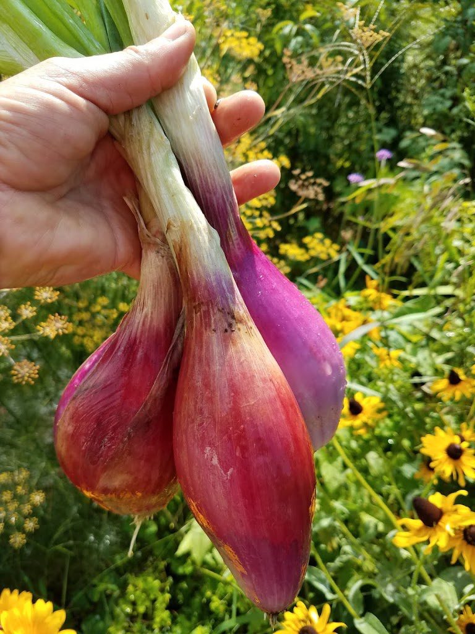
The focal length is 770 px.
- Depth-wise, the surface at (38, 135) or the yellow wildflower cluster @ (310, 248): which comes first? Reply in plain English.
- Of the surface at (38, 135) and the yellow wildflower cluster @ (310, 248), the shallower in depth is the surface at (38, 135).
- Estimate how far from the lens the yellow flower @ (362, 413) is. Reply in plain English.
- Measured from the camera, the yellow flower @ (362, 413) is 76.6 centimetres away.
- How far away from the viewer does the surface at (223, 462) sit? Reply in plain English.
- The surface at (223, 462) is at a depth of 53.4 centimetres.
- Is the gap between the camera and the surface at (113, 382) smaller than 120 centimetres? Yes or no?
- yes
